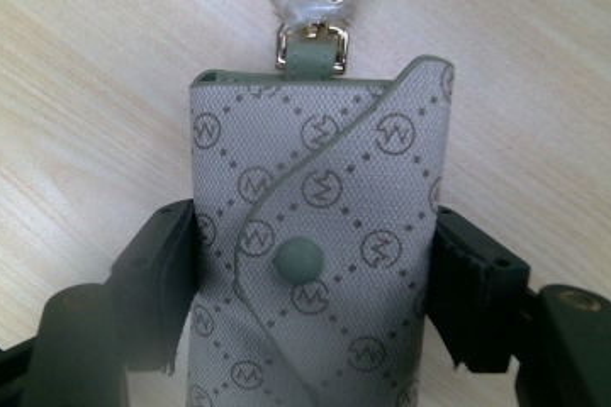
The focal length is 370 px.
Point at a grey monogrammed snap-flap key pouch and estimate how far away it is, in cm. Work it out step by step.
Pixel: (319, 151)
Edge pixels: (199, 231), (432, 233)
Apparent size = sqrt((432 - 199)**2 + (233 - 231)**2) = 233 px
Physical size ~ 5.0 cm
Distance = focal length * physical size / apparent size = 370 * 5.0 / 233 = 7.9 cm
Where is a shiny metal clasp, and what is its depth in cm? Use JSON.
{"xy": [325, 29], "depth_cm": 8.2}
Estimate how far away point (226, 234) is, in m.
0.080
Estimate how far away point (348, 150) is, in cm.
7.1
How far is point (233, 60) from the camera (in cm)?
10.8
